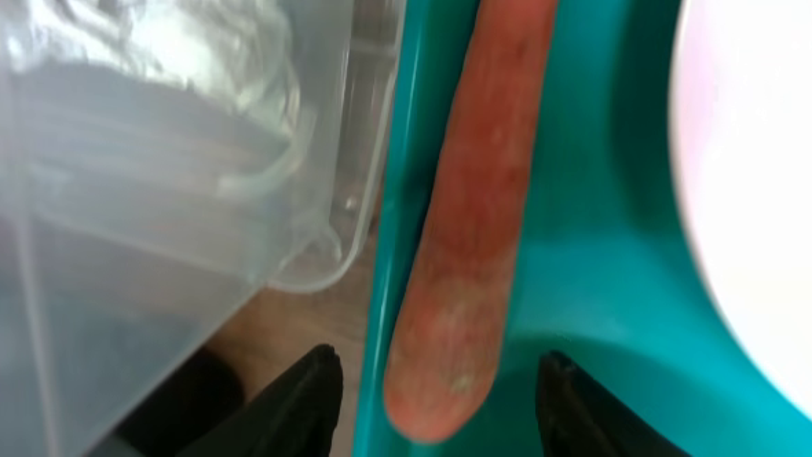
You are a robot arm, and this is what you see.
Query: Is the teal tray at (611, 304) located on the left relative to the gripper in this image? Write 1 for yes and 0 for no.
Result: 0
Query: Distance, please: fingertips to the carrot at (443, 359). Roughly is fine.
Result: Approximately 1 centimeter
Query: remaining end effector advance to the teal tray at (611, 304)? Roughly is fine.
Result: Approximately 3 centimeters
